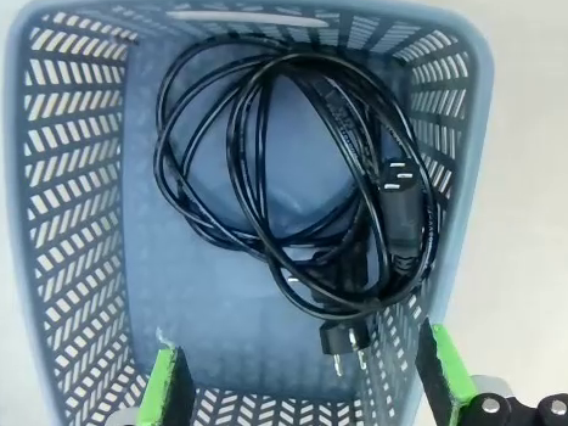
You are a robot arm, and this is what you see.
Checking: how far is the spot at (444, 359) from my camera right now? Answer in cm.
11.8
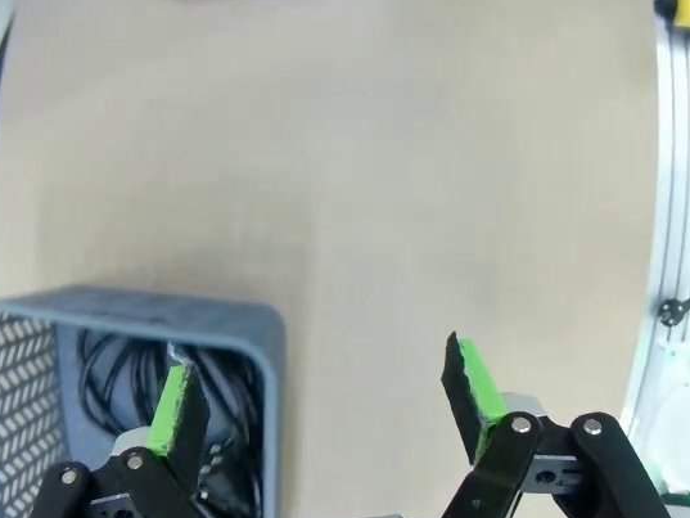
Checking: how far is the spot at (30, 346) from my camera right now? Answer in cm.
30.7
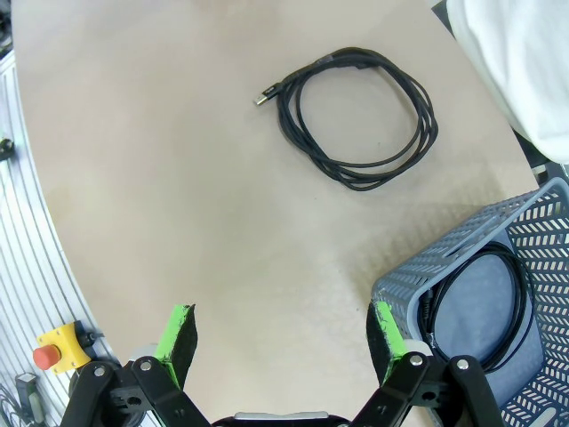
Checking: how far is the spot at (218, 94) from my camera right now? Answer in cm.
34.9
